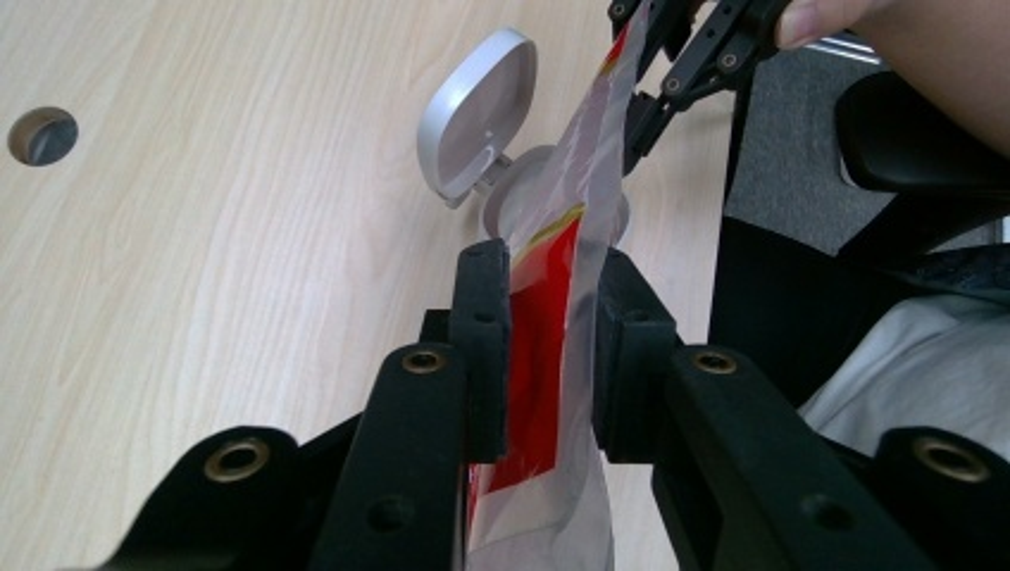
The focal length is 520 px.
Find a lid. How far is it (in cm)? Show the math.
Location: (477, 108)
Edge pixels: (424, 177), (532, 44)
Apparent size = √((532 - 424)² + (177 - 44)²) = 171 px
True size ≈ 7.6 cm
Depth = focal length × true size / apparent size = 520 × 7.6 / 171 = 23.1 cm
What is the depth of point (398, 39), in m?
0.419
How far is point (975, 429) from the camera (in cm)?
30.5
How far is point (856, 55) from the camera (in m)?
1.188
